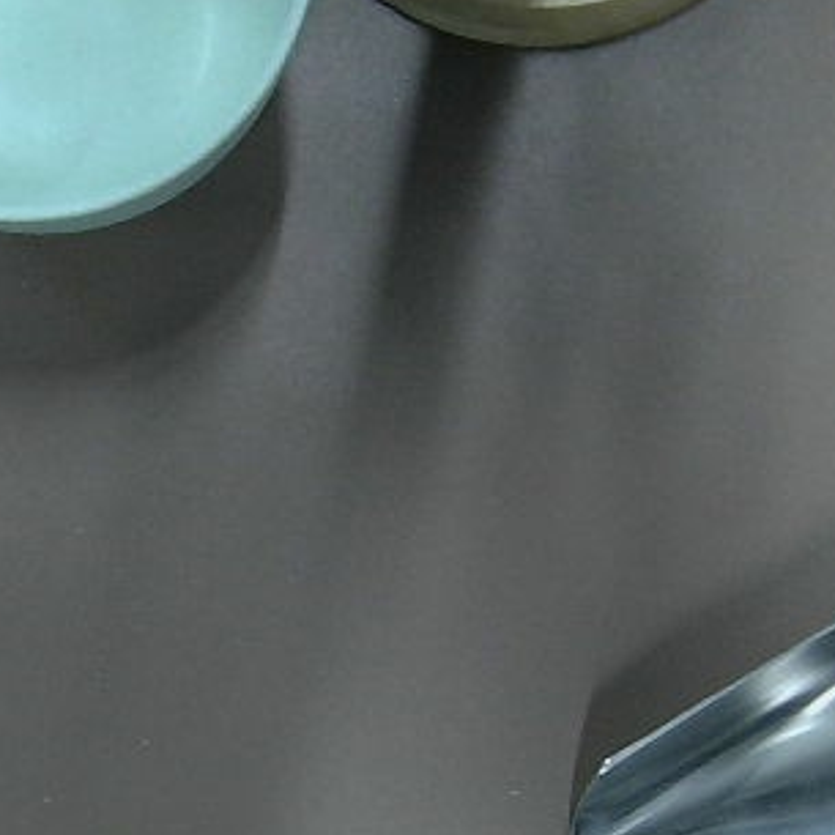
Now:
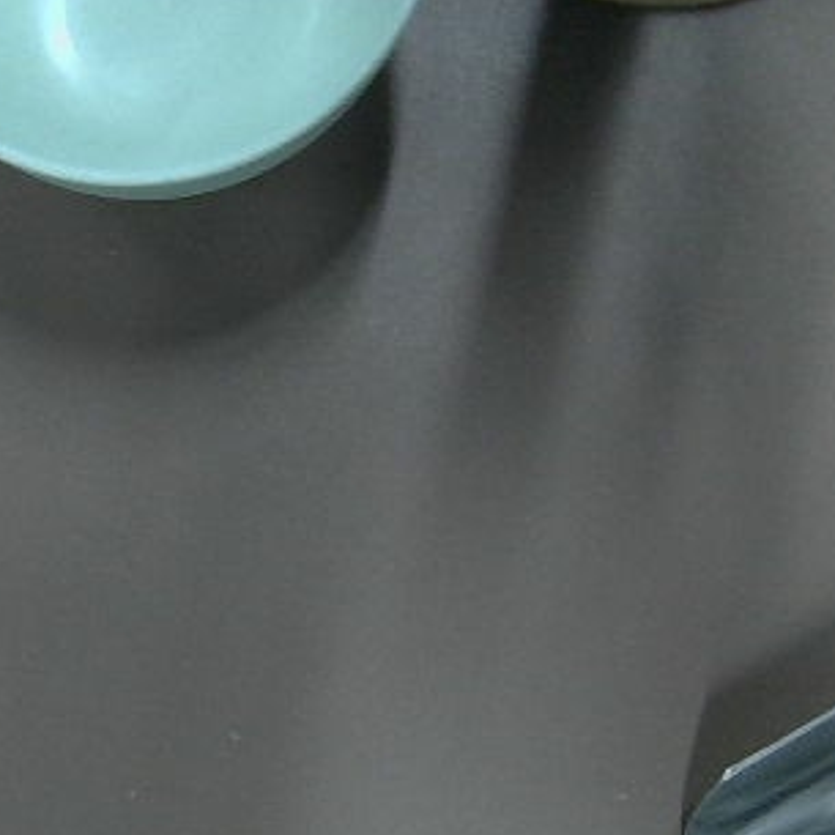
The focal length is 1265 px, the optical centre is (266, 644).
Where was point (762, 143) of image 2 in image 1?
[632, 173]
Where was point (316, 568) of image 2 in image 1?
[221, 579]
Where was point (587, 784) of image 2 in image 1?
[482, 780]
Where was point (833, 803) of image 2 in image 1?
[712, 792]
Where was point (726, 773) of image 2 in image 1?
[610, 766]
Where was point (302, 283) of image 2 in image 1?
[203, 310]
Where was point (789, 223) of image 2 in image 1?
[659, 246]
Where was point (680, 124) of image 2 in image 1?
[555, 156]
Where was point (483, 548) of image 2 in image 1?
[379, 558]
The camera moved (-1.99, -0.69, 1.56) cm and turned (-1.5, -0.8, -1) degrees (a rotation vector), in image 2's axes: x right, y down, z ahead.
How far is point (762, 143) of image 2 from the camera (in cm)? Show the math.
Match in image 1: (632, 173)
Lens distortion: small
Without the rotation = (632, 173) rotated by (1.5, 0.8, 1) degrees = (664, 140)
Disparity in x = 664 - 762 = -98 px
Pixels from centre = 664 - 266 = 398 px
Depth = (focal length × move right - pixels from centre × move ahead) / disparity = (1265 × (-1.99) - 398 × 1.56) / (-98) = (-2517.35 - 620.88) / (-98) = -3138.23 / (-98) = 32.0 cm
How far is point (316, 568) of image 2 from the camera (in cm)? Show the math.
Match in image 1: (221, 579)
Lens distortion: small
Without the rotation = (221, 579) rotated by (1.5, 0.8, 1) degrees = (240, 545)
Disparity in x = 240 - 316 = -76 px
Pixels from centre = 240 - 266 = -26 px
Depth = (focal length × move right - pixels from centre × move ahead) / disparity = (1265 × (-1.99) - (-26) × 1.56) / (-76) = (-2517.35 - (-40.56)) / (-76) = -2476.79 / (-76) = 32.6 cm
